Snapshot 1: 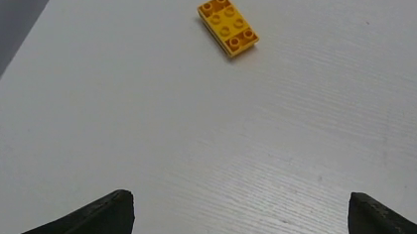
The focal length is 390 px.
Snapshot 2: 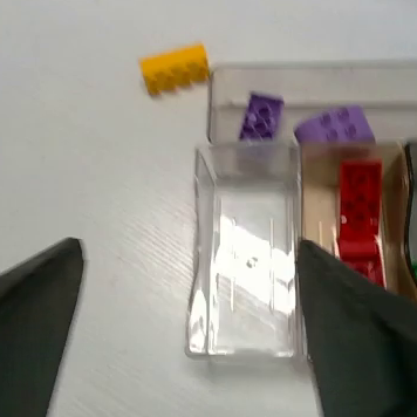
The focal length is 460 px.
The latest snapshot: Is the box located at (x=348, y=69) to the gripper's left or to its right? right
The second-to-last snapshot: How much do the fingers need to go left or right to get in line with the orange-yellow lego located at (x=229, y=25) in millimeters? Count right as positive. -20
